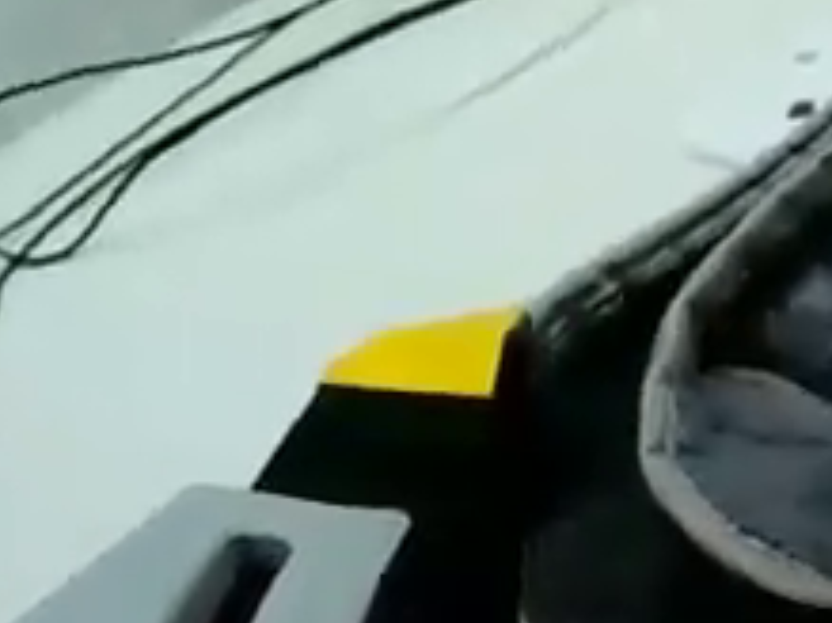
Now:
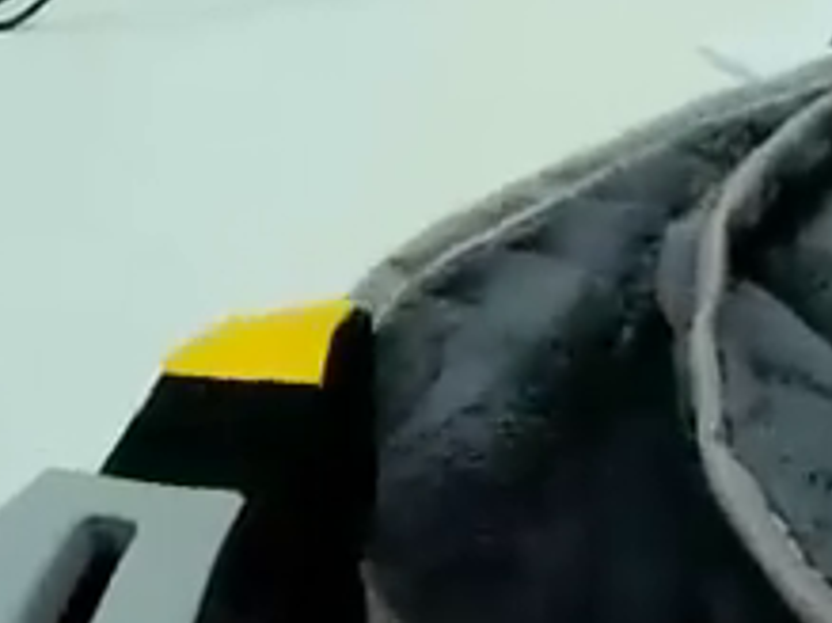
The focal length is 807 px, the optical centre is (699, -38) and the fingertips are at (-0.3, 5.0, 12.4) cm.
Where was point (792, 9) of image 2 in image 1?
[753, 83]
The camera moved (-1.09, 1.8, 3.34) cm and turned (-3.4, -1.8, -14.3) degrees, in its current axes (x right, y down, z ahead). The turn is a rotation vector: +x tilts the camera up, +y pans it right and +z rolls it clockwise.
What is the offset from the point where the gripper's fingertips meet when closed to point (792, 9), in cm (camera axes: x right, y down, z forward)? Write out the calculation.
Same point in image 1: (753, 83)
Lens distortion: small
Without the rotation = (753, 83) rotated by (3.4, 1.8, 14.3) degrees = (752, 48)
Shift in x = 752 - 792 = -40 px
Pixels from centre = 752 - 699 = 53 px
Depth = (focal length · move right - pixels from centre · move ahead) / shift = (807 · (-1.09) - 53 · 3.34) / (-40) = (-879.63 - 177.02) / (-40) = -1056.65 / (-40) = 26.4 cm
Right of the camera = (x - centre x) · depth / focal length = (792 - 699) · 26.4 / 807 = 3.0 cm
Down from the camera = (y - centre y) · depth / focal length = (9 - (-38)) · 26.4 / 807 = 1.5 cm
From the fingertips = (right, down, depth) - fingertips = (3.0, 1.5, 26.4) - (-0.3, 5.0, 12.4) = (3.3, -3.5, 14.0) cm
Between the fingers? no
